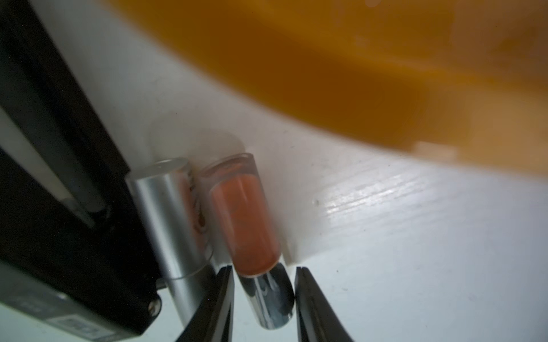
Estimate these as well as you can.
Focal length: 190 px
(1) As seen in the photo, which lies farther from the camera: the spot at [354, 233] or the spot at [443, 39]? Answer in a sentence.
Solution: The spot at [354, 233] lies farther out.
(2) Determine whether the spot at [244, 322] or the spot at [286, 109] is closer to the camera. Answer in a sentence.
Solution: The spot at [286, 109] sits closer.
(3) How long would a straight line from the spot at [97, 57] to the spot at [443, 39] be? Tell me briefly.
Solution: Looks like 12.5 cm.
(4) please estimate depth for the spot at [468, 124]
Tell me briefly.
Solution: Somewhere near 7.5 cm.
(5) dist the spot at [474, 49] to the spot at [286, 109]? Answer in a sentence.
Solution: My estimate is 6.5 cm.
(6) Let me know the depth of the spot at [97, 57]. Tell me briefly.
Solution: 7.4 cm or so.
